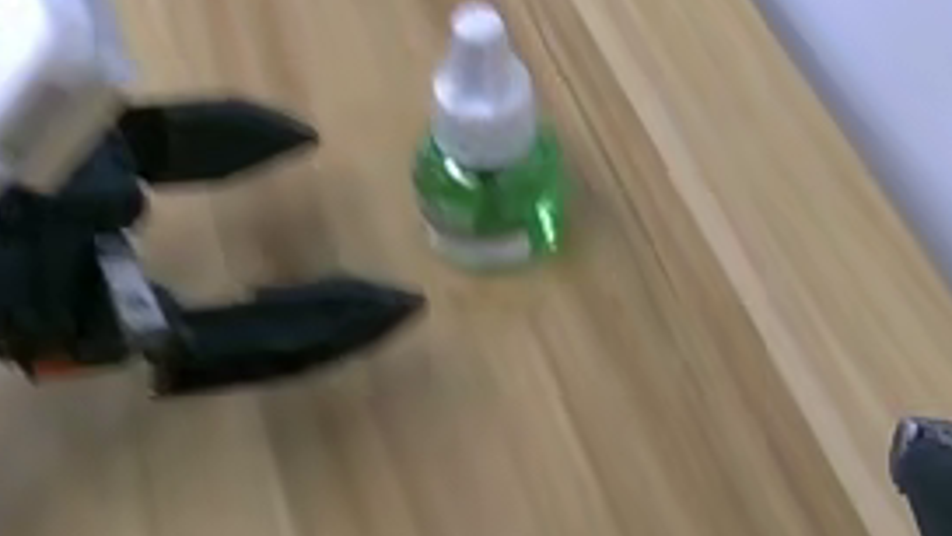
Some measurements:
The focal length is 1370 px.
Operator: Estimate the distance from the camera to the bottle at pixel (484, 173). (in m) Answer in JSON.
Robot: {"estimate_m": 0.390}
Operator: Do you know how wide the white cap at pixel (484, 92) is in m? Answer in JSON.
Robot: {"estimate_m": 0.027}
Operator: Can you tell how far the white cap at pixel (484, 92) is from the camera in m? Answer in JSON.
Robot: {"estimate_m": 0.372}
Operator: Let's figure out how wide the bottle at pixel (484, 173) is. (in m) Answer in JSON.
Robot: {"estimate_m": 0.038}
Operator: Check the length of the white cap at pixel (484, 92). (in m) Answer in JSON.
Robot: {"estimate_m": 0.046}
